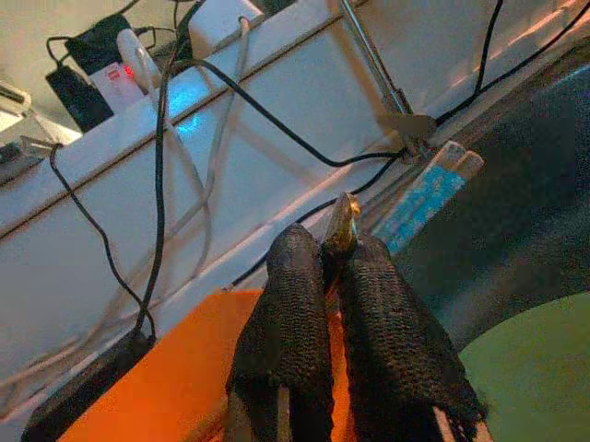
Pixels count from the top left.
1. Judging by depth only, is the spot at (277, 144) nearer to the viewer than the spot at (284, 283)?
no
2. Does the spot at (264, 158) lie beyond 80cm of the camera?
no
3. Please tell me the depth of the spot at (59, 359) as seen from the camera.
40.7cm
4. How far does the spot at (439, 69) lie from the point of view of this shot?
51.2cm
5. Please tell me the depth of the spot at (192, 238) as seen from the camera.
44.0cm
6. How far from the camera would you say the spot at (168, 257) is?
43.6cm
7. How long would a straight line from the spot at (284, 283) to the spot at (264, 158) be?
39.2cm
